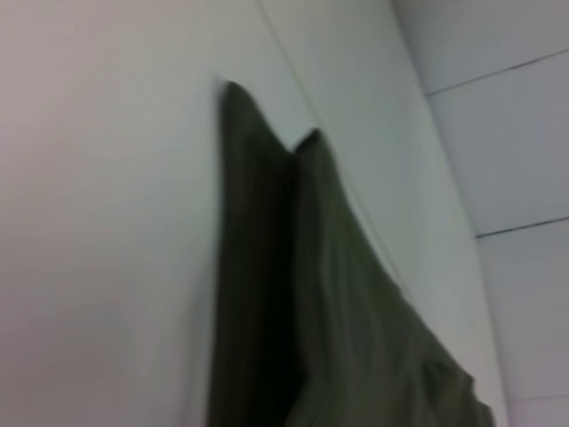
The camera is separated from pixel (32, 377) by 5.0in.
Relative to the camera, pixel (432, 233) sits at a depth of 27.5in.
Between pixel (485, 172) and pixel (405, 27), the nearer to the camera turns out to be pixel (405, 27).
